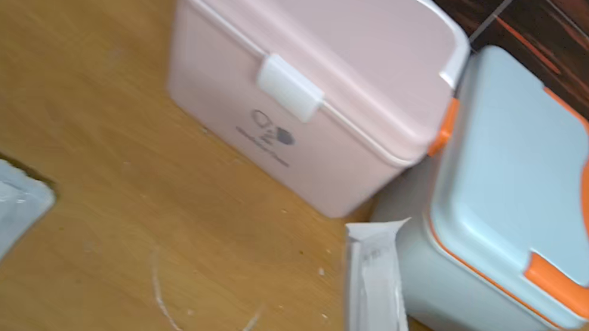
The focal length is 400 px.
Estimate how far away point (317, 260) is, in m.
0.381
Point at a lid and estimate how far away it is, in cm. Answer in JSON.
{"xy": [516, 204], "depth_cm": 30.0}
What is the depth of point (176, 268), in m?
0.320
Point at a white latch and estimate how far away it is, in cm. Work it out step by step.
Pixel: (281, 80)
Opposite edges: (261, 65), (317, 110)
Apparent span = √((317 − 261)² + (110 − 65)²) = 72 px
Actual span ≈ 4.8 cm
Depth = focal length × actual span ÷ apparent span = 400 × 4.8 ÷ 72 = 26.7 cm
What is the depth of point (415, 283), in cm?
34.6
